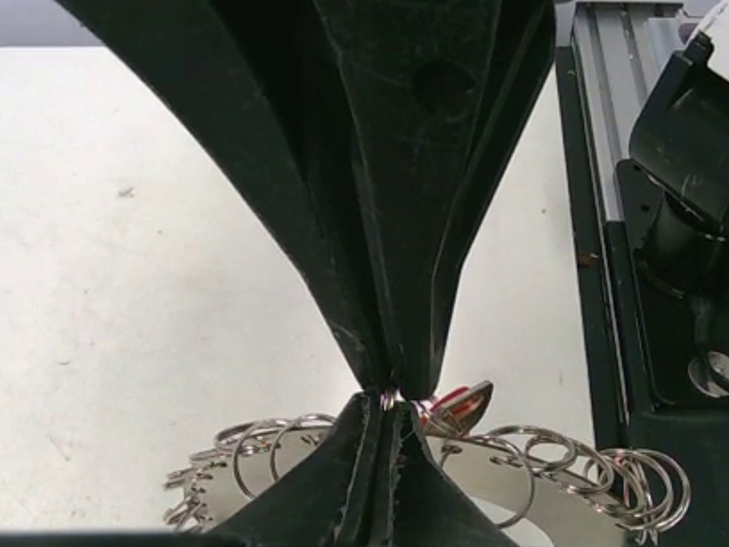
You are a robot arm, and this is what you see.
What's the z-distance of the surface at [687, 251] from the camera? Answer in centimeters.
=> That's 39.1 cm.
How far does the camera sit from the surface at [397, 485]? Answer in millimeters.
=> Approximately 94 mm.
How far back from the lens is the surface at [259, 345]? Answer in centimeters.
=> Somewhere near 42.9 cm.
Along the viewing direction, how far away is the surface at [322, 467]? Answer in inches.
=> It's roughly 4.0 in from the lens.
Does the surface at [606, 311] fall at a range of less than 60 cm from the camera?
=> Yes.
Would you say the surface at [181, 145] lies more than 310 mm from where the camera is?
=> Yes.
